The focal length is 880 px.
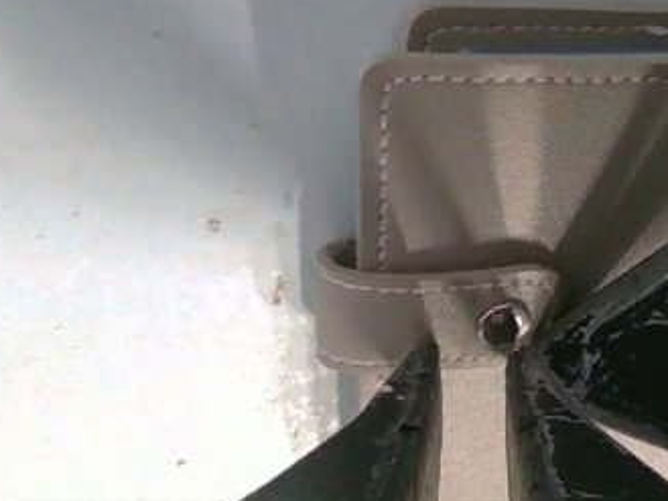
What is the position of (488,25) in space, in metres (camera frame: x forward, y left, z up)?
(0.135, -0.024, 0.035)

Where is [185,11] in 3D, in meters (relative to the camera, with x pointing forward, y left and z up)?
(0.129, 0.020, 0.034)

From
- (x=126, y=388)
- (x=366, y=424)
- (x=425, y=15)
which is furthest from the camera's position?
(x=126, y=388)

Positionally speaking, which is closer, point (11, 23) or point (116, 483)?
point (11, 23)

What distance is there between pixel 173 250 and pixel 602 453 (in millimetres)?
82

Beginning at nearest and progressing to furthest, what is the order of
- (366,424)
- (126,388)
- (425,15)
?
(366,424) < (425,15) < (126,388)

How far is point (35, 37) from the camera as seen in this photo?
128 millimetres

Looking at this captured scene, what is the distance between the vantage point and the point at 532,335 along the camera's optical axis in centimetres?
15.0

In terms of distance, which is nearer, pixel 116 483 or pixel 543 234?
pixel 543 234

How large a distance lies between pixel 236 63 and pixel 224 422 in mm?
71

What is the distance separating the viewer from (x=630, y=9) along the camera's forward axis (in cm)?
13.7

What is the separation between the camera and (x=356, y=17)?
133 mm

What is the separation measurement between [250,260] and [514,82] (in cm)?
5.5

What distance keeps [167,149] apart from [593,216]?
0.225 feet

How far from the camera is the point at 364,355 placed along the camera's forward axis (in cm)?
15.3

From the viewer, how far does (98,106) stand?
0.441 ft

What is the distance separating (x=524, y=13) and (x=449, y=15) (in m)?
0.01

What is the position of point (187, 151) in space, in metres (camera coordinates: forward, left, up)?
(0.140, 0.022, 0.015)

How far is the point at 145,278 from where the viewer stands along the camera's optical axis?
0.496 feet

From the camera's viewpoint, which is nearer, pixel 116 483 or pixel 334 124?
pixel 334 124

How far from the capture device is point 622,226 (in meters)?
0.14

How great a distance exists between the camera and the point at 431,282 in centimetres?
14.3
